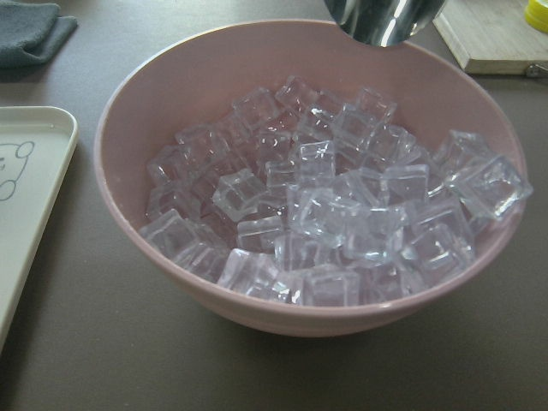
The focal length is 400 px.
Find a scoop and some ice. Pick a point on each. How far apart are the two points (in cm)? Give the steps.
Scoop: pixel (383, 23), depth ≈ 22.8 cm
Ice: pixel (238, 192), depth ≈ 23.3 cm
Gap in the image plane ≈ 12.7 cm
Depth gap = 23.3 − 22.8 = 0.5 cm
Straight-line distance = √(gap in the image plane² + depth gap²) = √(12.7² + 0.5²) = 12.7 cm
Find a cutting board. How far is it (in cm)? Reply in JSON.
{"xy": [488, 34], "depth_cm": 41.1}
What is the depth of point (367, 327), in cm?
16.1
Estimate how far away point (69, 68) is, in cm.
37.8
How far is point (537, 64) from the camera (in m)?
0.383
